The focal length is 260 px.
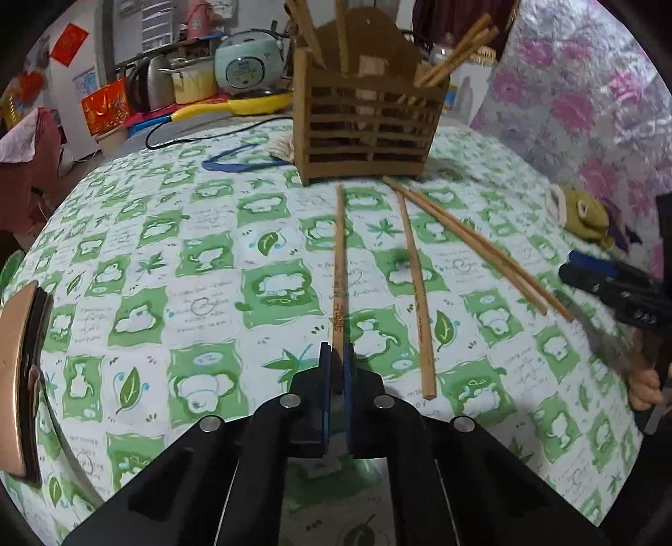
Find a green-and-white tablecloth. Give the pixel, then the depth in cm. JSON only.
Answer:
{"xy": [168, 261], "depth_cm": 16.0}

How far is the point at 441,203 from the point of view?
24.3cm

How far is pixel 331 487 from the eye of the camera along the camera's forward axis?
0.289 feet

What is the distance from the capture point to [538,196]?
1.048 feet

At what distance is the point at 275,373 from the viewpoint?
122 millimetres

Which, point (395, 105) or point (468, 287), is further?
point (395, 105)

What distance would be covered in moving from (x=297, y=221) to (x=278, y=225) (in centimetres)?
1.6

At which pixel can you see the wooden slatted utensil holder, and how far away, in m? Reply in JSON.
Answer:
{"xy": [366, 126], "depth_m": 0.212}

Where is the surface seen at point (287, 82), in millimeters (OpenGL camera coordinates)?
(-164, 675, -648)

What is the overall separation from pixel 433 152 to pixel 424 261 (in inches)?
10.34

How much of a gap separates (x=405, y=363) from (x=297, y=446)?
0.274 ft

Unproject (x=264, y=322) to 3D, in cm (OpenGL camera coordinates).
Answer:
(-4.0, -2.0, -13.9)

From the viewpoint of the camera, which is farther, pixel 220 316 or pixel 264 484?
pixel 220 316

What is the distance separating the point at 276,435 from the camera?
0.204 feet

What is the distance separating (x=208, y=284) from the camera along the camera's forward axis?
0.497 ft

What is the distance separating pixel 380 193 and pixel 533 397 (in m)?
0.221

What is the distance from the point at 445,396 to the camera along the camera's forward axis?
121 millimetres

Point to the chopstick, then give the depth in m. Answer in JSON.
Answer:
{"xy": [340, 261], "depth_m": 0.176}

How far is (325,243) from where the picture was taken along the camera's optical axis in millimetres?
186

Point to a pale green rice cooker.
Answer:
(248, 63)

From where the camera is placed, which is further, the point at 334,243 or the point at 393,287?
the point at 334,243
